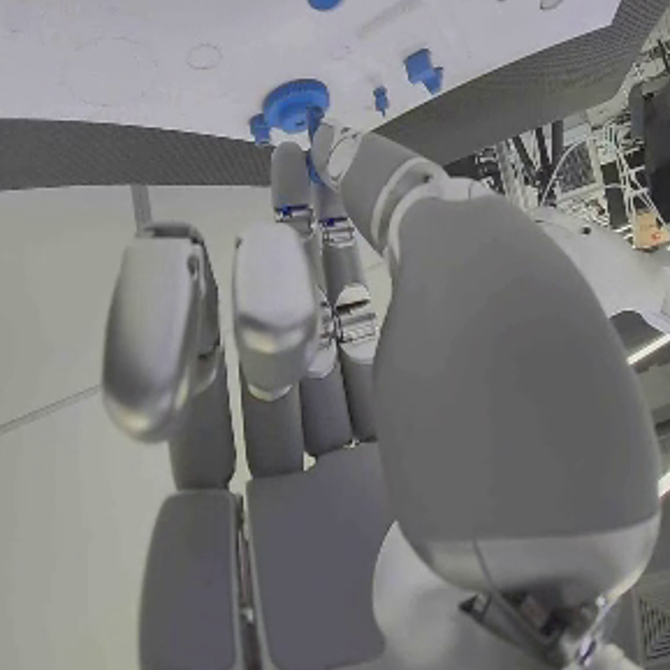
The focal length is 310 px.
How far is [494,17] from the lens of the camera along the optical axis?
0.545 ft

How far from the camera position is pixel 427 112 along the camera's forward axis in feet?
1.096

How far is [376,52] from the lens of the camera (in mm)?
203

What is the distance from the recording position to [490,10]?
15.8 centimetres

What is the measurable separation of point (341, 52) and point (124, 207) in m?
0.770

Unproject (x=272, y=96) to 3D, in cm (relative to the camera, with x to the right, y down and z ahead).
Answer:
(-5.9, -15.2, 22.7)

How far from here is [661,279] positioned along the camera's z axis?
0.304 m

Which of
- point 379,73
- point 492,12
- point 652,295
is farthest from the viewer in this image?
point 652,295

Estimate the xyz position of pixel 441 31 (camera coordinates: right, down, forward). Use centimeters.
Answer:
(7.5, -18.7, 18.3)

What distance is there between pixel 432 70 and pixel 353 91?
0.079 metres

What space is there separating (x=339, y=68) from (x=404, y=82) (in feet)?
0.258

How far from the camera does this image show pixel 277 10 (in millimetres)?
146

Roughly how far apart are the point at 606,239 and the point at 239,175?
53.4 centimetres

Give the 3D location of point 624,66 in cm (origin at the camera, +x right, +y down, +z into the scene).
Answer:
(42.9, -31.2, 25.4)

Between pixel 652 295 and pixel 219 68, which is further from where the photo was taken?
pixel 652 295

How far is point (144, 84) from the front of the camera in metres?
0.173

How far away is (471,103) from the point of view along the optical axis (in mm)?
334

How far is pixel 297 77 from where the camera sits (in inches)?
8.61

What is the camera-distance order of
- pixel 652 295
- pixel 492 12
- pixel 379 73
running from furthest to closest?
pixel 652 295 → pixel 379 73 → pixel 492 12

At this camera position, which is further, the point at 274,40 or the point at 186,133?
the point at 186,133

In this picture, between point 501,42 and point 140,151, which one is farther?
point 140,151

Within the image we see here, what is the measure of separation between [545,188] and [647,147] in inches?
83.42

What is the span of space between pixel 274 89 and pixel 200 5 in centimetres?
10.5
